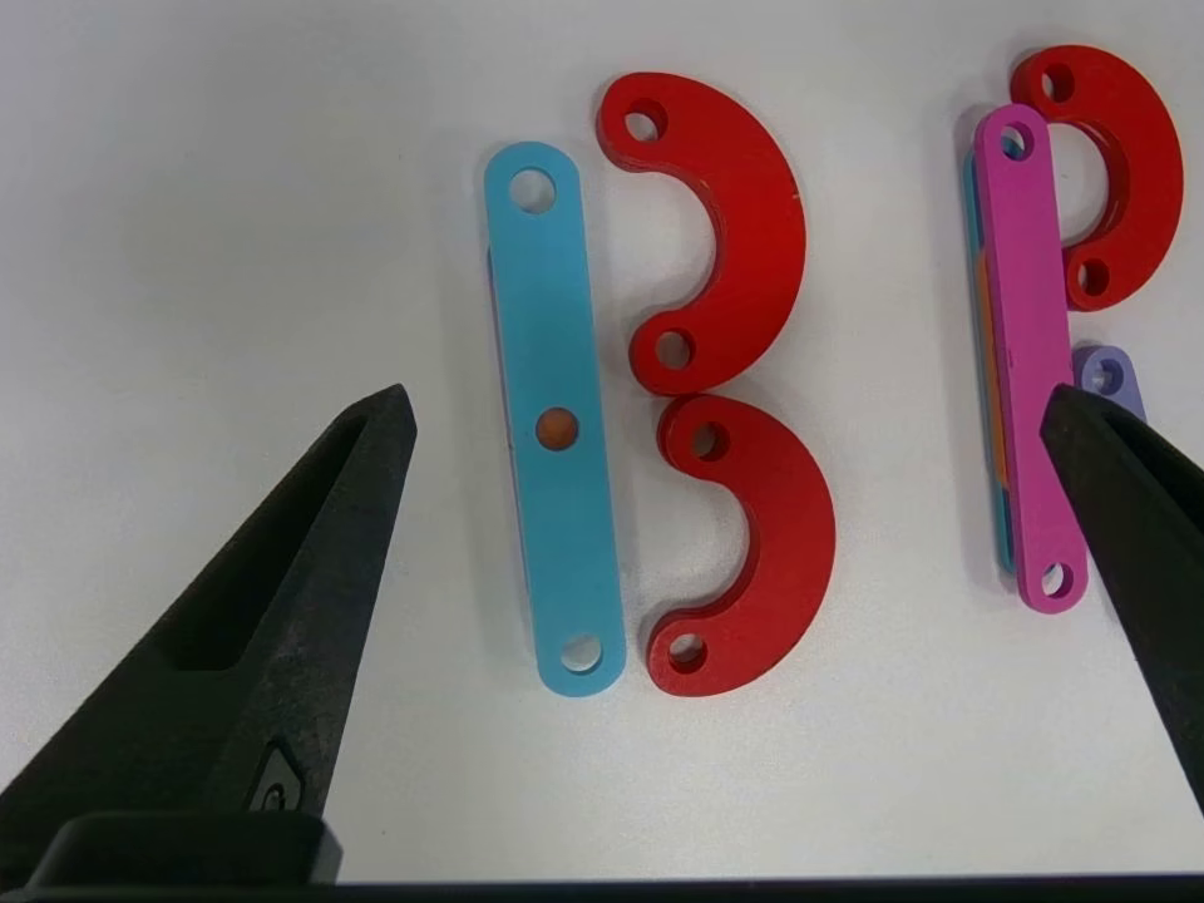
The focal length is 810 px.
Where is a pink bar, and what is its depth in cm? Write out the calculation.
Position in the image: (1011, 179)
Endpoints: (1008, 105), (1058, 610)
Size in pixels = √((1058 - 1008)² + (610 - 105)²) = 507 px
Actual size ≈ 13.0 cm
Distance from the camera = focal length × actual size / size in pixels = 810 × 13.0 / 507 = 20.8 cm
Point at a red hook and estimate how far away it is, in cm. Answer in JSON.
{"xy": [710, 148], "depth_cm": 18.4}
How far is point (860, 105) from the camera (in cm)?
20.0
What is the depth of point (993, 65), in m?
0.21
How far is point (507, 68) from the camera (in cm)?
17.8
